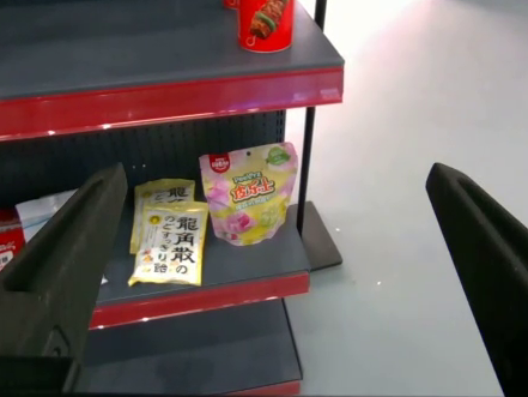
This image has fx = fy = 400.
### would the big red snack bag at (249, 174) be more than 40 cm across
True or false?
False.

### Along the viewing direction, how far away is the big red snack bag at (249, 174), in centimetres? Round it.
~71 cm.

